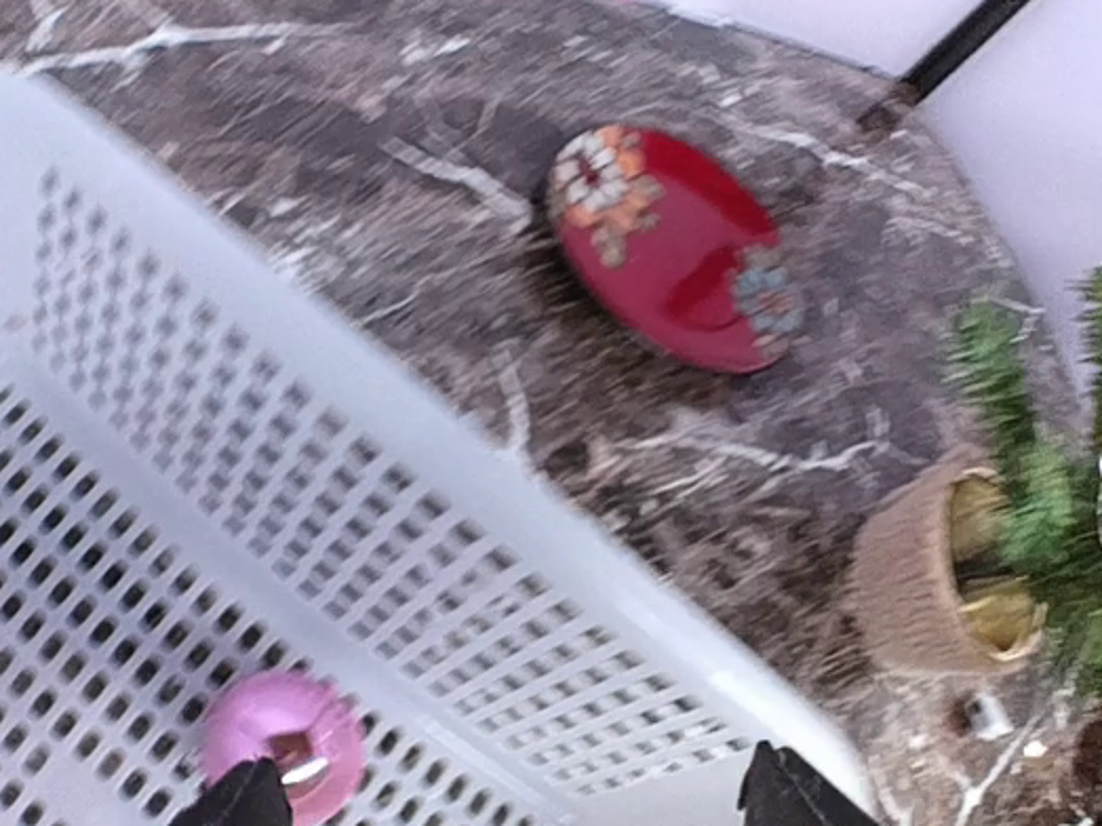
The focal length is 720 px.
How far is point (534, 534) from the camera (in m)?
0.164
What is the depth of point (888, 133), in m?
0.578
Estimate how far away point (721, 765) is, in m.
0.181
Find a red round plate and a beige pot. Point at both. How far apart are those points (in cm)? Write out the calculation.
Red round plate: at (671, 247), depth: about 36.7 cm
Beige pot: at (930, 576), depth: about 27.5 cm
Offset in the image plane: about 18.7 cm
Depth offset = 36.7 - 27.5 = 9.2 cm
Distance = sqrt(offset in the image plane^2 + depth offset^2) = sqrt(18.7^2 + 9.2^2) = 20.8 cm
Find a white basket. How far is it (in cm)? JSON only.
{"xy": [97, 433], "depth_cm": 21.9}
